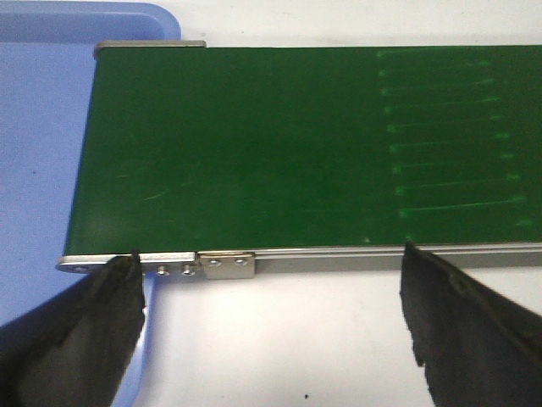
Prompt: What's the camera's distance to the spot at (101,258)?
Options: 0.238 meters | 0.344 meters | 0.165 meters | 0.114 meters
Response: 0.238 meters

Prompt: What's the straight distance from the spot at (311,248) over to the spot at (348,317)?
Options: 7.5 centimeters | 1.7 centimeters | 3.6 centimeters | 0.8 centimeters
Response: 7.5 centimeters

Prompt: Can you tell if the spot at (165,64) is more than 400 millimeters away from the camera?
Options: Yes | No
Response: No

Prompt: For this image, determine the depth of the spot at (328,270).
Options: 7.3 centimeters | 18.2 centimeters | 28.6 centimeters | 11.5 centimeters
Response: 28.6 centimeters

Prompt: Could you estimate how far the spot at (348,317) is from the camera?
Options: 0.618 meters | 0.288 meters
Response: 0.288 meters

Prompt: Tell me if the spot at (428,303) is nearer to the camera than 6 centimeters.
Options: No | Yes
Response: No

